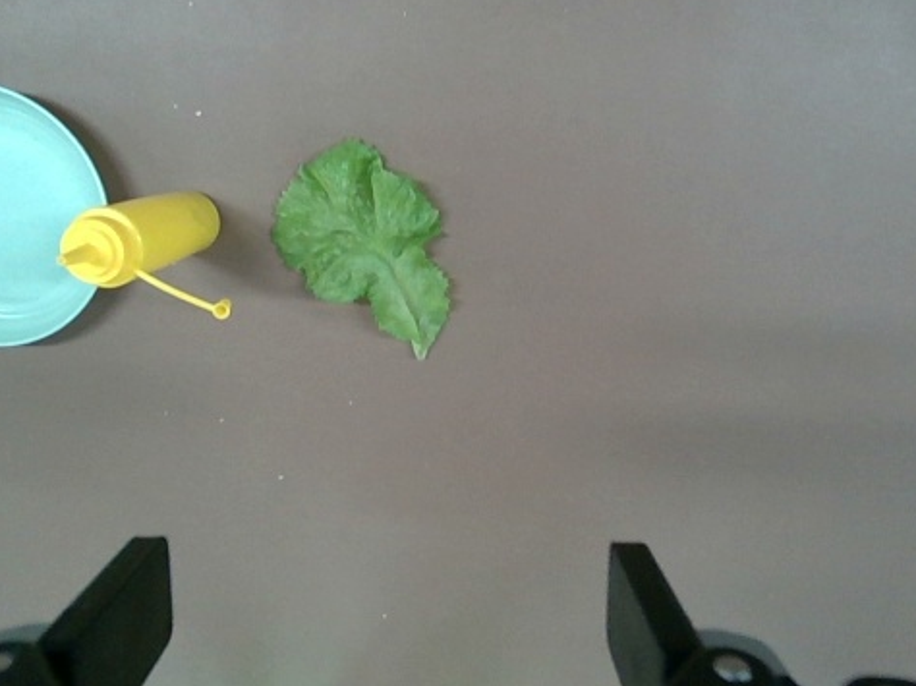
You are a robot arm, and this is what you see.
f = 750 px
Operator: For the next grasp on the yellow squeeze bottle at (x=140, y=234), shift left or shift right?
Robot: left
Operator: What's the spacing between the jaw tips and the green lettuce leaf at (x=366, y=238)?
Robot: approx. 40.5 cm
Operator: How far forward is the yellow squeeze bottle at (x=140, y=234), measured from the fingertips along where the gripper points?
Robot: approx. 29.2 cm
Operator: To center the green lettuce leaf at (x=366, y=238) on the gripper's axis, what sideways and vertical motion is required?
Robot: 4.4 cm left; 5.0 cm up
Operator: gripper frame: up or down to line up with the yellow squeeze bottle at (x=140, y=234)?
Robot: up
